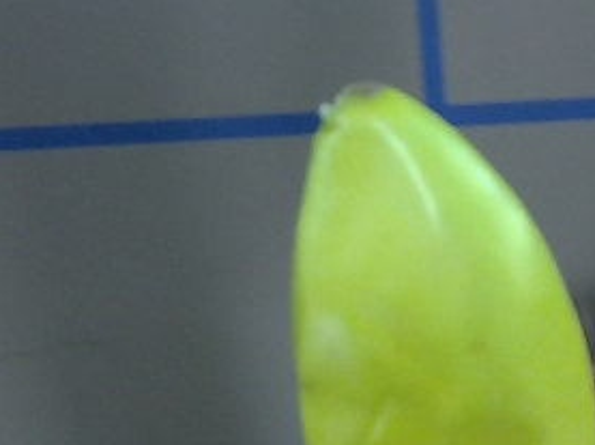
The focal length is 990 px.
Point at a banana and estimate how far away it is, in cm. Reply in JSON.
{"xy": [447, 403], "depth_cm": 12.7}
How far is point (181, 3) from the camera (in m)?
0.441
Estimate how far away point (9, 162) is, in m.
0.439
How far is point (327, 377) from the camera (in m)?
0.132
